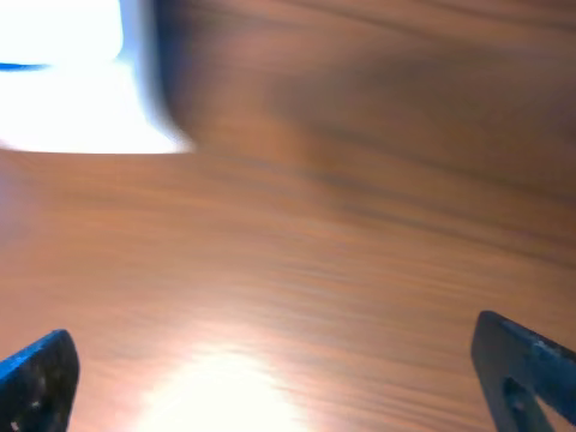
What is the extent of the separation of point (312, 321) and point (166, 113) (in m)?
0.133

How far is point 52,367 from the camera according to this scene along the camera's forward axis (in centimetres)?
8.1

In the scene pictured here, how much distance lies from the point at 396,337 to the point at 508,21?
0.514ft

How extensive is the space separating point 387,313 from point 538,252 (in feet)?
0.239

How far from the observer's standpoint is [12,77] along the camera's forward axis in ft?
0.486

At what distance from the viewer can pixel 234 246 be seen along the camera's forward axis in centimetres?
19.9

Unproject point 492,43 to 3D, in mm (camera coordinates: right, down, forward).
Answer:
(95, -80, 185)

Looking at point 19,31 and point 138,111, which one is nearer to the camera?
point 19,31

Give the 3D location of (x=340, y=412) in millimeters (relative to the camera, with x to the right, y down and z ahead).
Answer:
(25, 96, 192)

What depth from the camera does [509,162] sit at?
0.602ft

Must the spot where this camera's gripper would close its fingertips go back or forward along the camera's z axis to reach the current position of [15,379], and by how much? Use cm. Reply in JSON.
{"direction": "back", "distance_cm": 2.5}

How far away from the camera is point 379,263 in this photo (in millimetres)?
190

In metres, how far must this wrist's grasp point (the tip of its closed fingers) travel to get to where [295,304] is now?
0.101

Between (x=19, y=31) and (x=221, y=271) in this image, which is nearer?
(x=19, y=31)

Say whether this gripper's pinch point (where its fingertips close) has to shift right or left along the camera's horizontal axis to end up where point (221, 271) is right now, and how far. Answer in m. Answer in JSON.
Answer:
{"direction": "left", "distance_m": 0.029}

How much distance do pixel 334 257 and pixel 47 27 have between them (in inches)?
6.05

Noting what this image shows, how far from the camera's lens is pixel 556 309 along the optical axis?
18.1 centimetres

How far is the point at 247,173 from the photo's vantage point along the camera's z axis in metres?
0.199

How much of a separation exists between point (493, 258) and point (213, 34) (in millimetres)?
178

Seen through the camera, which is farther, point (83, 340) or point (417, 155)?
point (83, 340)

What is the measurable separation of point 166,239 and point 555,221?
0.612ft

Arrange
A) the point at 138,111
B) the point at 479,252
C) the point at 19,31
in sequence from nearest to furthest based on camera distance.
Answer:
the point at 19,31, the point at 479,252, the point at 138,111

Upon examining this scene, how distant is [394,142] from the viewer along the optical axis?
0.190 m

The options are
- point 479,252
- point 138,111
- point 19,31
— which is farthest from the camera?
point 138,111

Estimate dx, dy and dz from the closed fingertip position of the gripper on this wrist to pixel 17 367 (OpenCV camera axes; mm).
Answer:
(-46, -5, -23)

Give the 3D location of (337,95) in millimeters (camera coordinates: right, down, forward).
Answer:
(24, -60, 193)

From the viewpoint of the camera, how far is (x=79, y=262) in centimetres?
21.0
